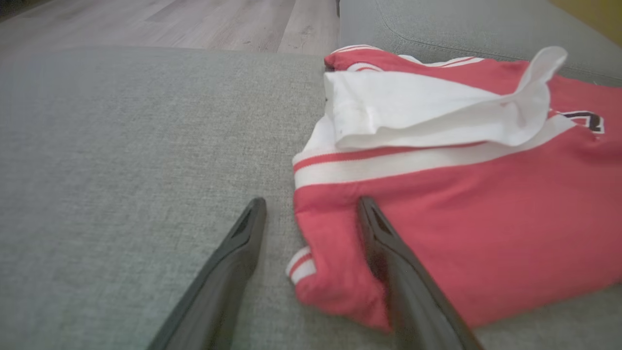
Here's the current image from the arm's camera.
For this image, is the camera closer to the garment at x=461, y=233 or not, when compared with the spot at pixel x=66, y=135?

yes

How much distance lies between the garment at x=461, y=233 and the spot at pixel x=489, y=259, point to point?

1.3 cm

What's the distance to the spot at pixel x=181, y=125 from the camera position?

12.4 cm

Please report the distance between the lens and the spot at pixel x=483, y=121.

10.6 cm

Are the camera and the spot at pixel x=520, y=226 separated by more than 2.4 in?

yes

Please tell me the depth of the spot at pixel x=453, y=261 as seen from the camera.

8.8 cm

